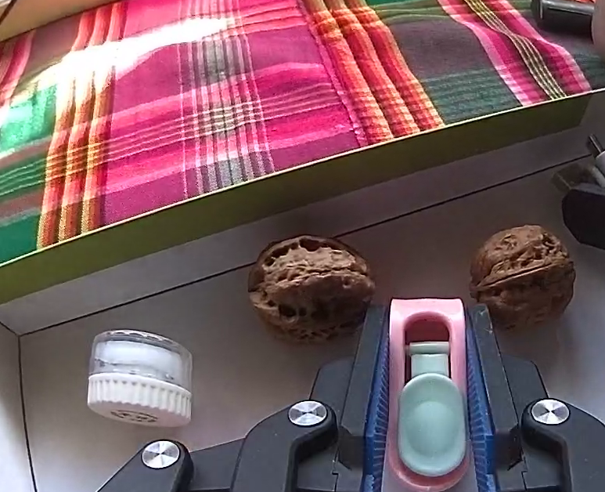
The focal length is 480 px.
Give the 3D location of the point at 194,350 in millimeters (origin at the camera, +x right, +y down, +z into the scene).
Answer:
(-32, 30, 134)

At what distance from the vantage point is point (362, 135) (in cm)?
17.0

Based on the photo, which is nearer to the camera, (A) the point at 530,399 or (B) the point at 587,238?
(A) the point at 530,399

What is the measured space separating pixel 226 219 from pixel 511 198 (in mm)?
90

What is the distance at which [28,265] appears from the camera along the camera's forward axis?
11.8 cm

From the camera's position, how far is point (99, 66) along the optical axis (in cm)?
21.0

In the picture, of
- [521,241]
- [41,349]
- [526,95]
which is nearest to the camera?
[521,241]

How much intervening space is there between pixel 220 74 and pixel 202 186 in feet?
0.193

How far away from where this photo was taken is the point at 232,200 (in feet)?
0.398

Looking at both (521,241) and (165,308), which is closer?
(521,241)

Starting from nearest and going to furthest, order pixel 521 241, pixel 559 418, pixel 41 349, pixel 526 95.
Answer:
pixel 559 418, pixel 521 241, pixel 41 349, pixel 526 95

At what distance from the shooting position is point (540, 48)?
185mm

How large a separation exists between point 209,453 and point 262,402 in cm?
4.4

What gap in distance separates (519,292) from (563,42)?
15.2cm

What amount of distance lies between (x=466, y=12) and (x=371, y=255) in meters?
0.149

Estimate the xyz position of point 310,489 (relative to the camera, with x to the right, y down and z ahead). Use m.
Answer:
(-0.001, 0.038, 0.070)

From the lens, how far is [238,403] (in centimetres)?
12.5

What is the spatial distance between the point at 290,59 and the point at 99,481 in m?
0.173

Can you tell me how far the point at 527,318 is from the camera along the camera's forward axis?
0.118 metres

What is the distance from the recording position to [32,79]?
0.215 meters

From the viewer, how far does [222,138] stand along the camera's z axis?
0.178 m

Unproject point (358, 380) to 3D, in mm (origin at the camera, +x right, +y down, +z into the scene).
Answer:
(10, 26, 91)

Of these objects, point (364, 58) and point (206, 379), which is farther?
point (364, 58)
